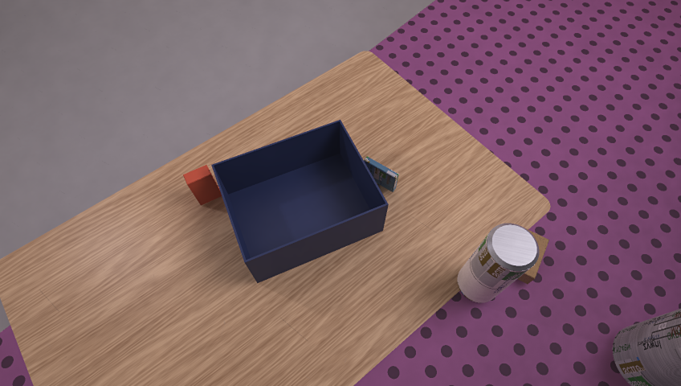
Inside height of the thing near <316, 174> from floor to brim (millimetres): 77
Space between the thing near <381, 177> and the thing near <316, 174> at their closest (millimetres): 13
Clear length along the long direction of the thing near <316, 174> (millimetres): 180
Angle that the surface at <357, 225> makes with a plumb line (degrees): 0
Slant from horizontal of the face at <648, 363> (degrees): 90
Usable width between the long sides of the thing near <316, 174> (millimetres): 142
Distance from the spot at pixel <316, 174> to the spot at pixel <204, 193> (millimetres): 163
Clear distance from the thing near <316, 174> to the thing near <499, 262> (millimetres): 115
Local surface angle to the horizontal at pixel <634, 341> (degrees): 90
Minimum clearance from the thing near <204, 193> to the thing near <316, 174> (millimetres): 6
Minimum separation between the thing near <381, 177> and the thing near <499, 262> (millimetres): 144
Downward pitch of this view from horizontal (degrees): 61
